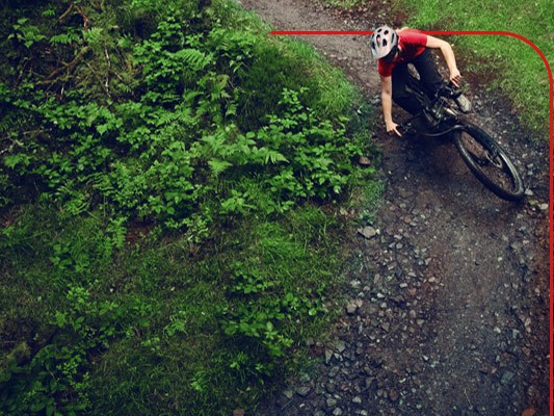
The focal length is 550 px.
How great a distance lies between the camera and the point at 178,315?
7.67m

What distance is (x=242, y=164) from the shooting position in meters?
8.59

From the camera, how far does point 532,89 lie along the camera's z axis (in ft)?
30.0

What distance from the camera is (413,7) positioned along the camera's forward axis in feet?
35.4

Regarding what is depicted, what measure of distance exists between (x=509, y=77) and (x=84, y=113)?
727 cm

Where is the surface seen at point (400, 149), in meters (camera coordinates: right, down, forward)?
(2.03, -0.96, 8.98)

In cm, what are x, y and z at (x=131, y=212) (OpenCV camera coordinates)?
(-228, 7, 853)

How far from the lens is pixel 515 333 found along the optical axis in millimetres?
7166

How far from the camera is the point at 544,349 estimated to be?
23.0ft

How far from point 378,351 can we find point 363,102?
14.4 feet

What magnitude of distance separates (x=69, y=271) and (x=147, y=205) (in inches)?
59.0

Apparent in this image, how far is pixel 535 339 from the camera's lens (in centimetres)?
708

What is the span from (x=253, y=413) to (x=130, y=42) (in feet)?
22.2

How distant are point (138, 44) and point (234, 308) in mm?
5268

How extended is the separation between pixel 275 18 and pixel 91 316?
7.00 m

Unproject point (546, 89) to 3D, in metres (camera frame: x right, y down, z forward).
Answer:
(4.45, -1.95, 9.09)

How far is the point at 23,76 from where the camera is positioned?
31.7ft

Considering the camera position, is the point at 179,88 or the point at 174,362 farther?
the point at 179,88

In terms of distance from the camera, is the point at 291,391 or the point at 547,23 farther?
the point at 547,23

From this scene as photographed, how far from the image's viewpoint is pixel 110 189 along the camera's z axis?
8676 millimetres
